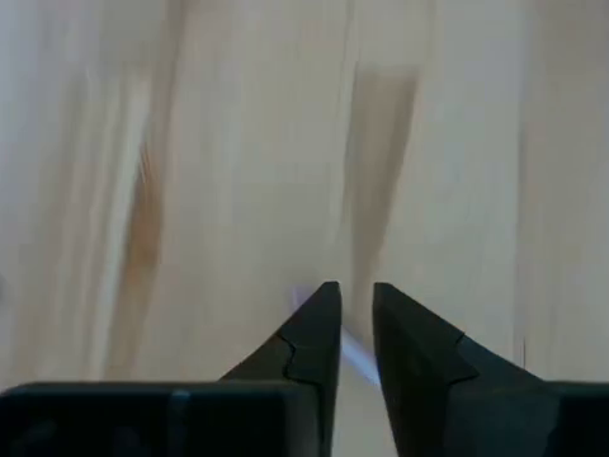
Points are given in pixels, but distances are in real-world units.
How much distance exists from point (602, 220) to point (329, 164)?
0.449 ft

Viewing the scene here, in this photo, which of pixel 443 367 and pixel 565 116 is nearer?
pixel 443 367

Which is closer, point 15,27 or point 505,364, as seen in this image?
point 505,364

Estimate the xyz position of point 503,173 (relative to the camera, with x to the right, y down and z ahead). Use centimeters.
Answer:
(9.8, -2.7, 19.7)

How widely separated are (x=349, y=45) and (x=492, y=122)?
0.082 m

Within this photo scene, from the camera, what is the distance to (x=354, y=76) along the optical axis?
0.204 meters

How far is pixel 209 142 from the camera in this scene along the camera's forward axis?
0.649 ft

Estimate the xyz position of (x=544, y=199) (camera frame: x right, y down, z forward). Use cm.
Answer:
(11.8, -1.4, 19.5)

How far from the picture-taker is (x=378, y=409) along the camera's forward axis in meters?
0.179

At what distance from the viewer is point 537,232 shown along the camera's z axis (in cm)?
19.2

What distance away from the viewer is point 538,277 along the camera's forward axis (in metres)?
0.188

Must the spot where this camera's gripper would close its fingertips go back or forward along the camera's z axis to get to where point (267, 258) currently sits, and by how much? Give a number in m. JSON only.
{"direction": "forward", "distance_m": 0.081}

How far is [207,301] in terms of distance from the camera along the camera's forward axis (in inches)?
7.32

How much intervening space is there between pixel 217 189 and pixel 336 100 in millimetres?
72

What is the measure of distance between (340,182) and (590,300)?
131 millimetres

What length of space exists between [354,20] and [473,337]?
16.6 cm

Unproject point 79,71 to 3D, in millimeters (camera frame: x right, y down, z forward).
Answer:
(-109, -76, 203)

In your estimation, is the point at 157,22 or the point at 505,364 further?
the point at 157,22

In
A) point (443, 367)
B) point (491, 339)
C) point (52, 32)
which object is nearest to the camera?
point (443, 367)

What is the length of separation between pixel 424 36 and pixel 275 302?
0.503 ft

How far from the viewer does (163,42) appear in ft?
0.676

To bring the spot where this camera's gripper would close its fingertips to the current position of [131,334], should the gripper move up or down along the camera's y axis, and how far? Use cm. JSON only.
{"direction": "down", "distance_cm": 2.7}

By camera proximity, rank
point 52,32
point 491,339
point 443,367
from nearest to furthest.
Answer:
point 443,367 → point 491,339 → point 52,32

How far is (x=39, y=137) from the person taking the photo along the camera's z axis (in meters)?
0.198

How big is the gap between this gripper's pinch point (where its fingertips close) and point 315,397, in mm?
56

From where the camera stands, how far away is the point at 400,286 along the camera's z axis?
188mm

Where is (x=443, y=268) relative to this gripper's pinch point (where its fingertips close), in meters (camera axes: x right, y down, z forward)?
(0.049, -0.001, 0.080)
